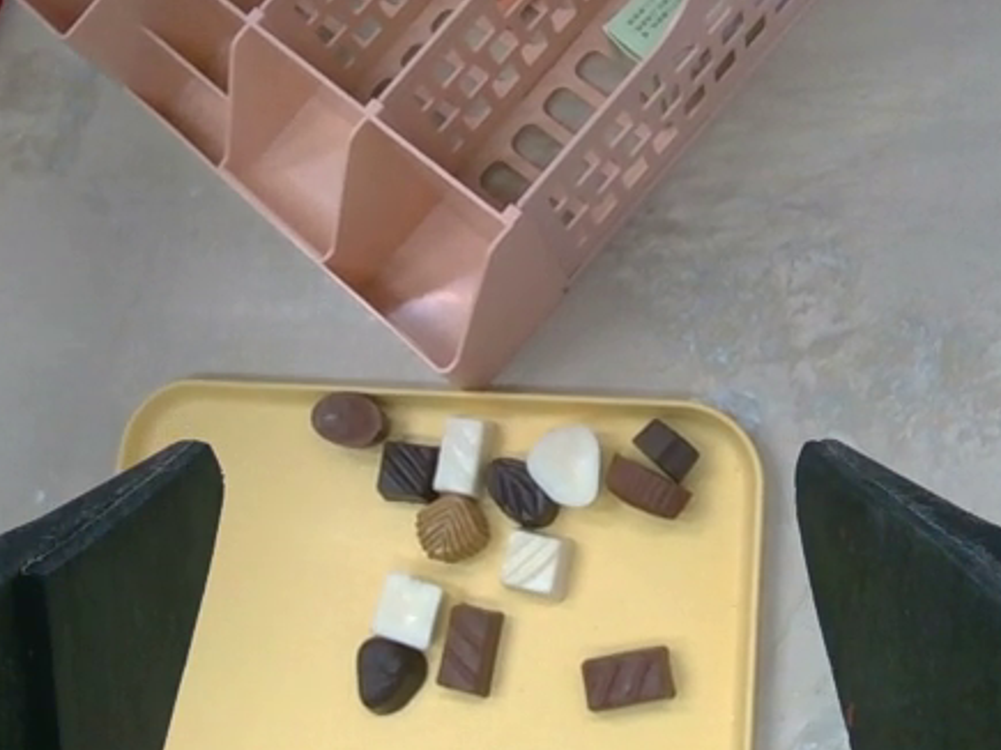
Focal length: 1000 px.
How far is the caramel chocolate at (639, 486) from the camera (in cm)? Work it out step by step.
Actual size: about 3.3 cm
Endpoints: (608, 473), (684, 506)
Size in pixels = sqrt((684 - 608)^2 + (506 - 473)^2) = 83 px
Depth = focal length * actual size / size in pixels = 1000 * 3.3 / 83 = 39.8 cm
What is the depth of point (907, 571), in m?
0.108
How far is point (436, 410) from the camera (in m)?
0.459
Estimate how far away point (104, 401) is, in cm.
51.4
